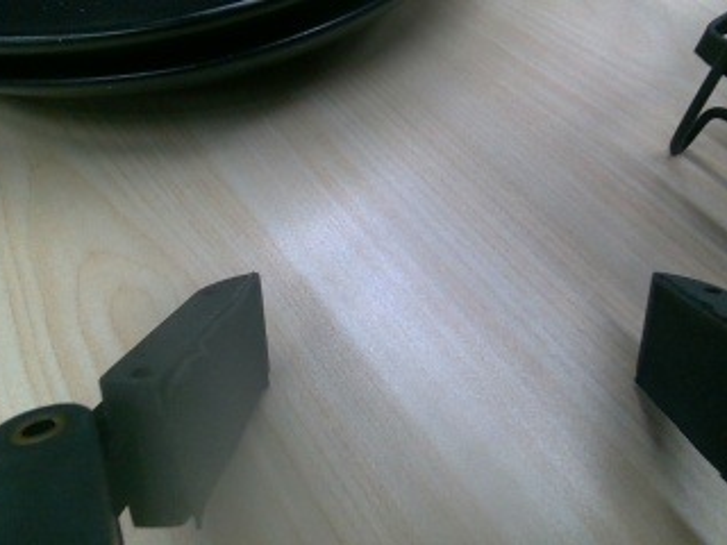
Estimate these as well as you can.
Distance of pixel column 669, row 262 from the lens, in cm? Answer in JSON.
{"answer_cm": 10.8}
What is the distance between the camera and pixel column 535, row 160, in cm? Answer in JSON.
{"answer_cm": 12.6}
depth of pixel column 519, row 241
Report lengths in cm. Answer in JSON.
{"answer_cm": 11.4}
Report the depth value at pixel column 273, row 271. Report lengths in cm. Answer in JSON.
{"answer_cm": 11.6}
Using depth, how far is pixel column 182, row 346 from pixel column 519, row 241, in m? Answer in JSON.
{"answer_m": 0.079}
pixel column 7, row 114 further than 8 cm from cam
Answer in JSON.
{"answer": true}
